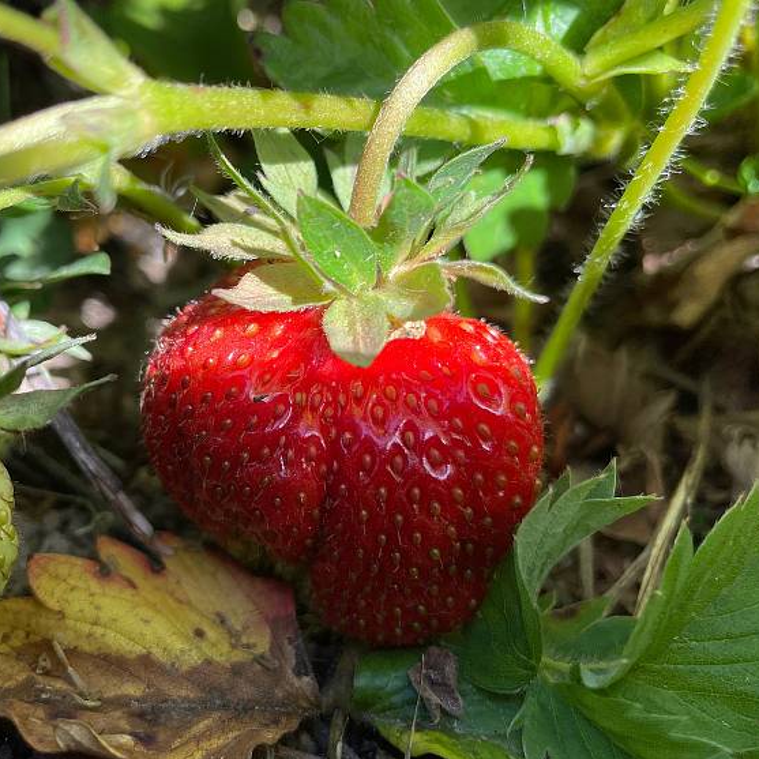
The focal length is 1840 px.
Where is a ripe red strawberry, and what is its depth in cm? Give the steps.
Pixel: (350, 402)
Edge pixels: (269, 136), (424, 639)
Size in pixels = sqrt((424 - 269)**2 + (639 - 136)**2) = 526 px
Actual size ~ 4.9 cm
Distance from the camera = focal length * actual size / size in pixels = 1840 * 4.9 / 526 = 17.1 cm
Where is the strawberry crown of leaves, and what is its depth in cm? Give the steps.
Pixel: (345, 247)
Edge pixels: (160, 228), (541, 299)
Size in pixels = sqrt((541 - 160)**2 + (299 - 228)**2) = 388 px
Actual size ~ 3.6 cm
Distance from the camera = focal length * actual size / size in pixels = 1840 * 3.6 / 388 = 17.1 cm
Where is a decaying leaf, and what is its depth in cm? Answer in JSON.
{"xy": [136, 662], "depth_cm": 17.7}
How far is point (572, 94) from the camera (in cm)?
19.7
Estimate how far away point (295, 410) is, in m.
0.172
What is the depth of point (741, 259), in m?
0.217
